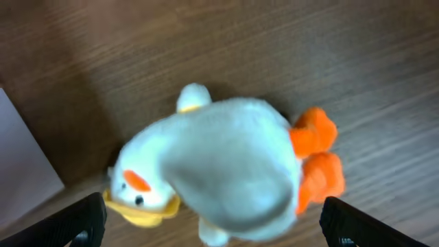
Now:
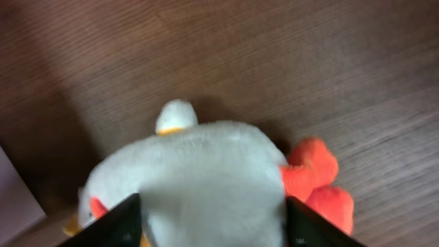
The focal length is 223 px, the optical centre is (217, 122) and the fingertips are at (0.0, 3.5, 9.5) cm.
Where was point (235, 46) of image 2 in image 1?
[240, 41]
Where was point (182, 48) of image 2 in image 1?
[194, 41]
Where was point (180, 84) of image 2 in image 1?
[191, 72]
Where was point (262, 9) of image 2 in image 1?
[264, 10]
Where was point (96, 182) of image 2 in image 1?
[128, 156]
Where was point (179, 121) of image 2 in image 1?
[197, 100]
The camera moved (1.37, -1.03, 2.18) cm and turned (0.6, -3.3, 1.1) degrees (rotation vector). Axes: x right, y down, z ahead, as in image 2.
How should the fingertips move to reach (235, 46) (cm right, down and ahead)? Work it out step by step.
Match in image 1: (240, 41)
Lens distortion: small
With the camera's turn undone = (240, 41) rotated by (-0.6, 3.3, -1.1) degrees = (251, 42)
Parallax in x = 251 - 235 = 16 px
Pixels from centre = 251 - 217 = 34 px
Depth = (focal length * move right - pixels from centre * move ahead) / parallax = (223 * 1.37 - 34 * 2.18) / 16 = (305.51 - 74.12) / 16 = 231.39 / 16 = 14.5 cm
Right of the camera = (x - centre x) * depth / focal length = (235 - 217) * 14.5 / 223 = 1.2 cm
Down from the camera = (y - centre y) * depth / focal length = (46 - 122) * 14.5 / 223 = -4.9 cm
Offset = (right, down, depth) - fingertips = (1.2, -4.9, 14.5) - (0.0, 3.5, 9.5) = (1.2, -8.4, 5.0) cm
Between the fingers? no
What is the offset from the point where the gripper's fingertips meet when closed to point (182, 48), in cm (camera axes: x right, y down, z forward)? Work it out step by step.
Match in image 1: (194, 41)
Lens distortion: small
With the camera's turn undone = (194, 41) rotated by (-0.6, 3.3, -1.1) degrees = (205, 44)
Parallax in x = 205 - 182 = 23 px
Pixels from centre = 205 - 217 = -12 px
Depth = (focal length * move right - pixels from centre * move ahead) / parallax = (223 * 1.37 - (-12) * 2.18) / 23 = (305.51 - (-26.16)) / 23 = 331.67 / 23 = 14.4 cm
Right of the camera = (x - centre x) * depth / focal length = (182 - 217) * 14.4 / 223 = -2.3 cm
Down from the camera = (y - centre y) * depth / focal length = (48 - 122) * 14.4 / 223 = -4.8 cm
Offset = (right, down, depth) - fingertips = (-2.3, -4.8, 14.4) - (0.0, 3.5, 9.5) = (-2.3, -8.3, 4.9) cm
Between the fingers? no
